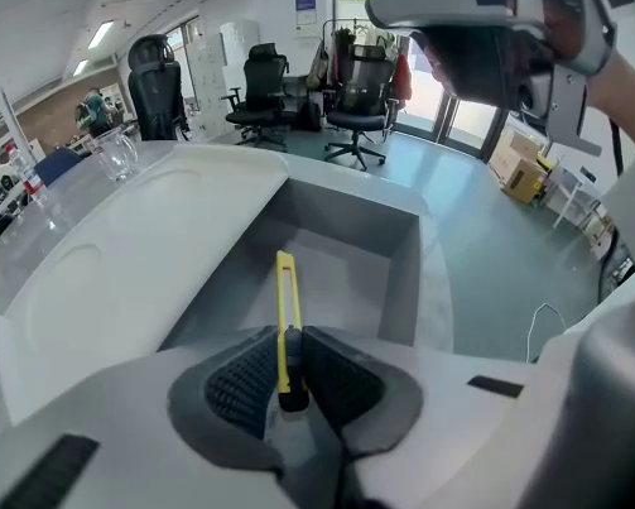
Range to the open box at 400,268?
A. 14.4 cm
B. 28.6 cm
A. 14.4 cm
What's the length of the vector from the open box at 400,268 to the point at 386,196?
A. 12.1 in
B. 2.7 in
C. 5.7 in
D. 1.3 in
C. 5.7 in
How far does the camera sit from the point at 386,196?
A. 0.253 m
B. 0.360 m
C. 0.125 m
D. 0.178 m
A. 0.253 m
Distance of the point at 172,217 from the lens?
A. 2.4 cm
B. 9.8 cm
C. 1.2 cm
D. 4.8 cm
B. 9.8 cm
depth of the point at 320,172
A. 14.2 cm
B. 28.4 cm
B. 28.4 cm
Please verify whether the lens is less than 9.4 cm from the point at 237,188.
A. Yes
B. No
B. No
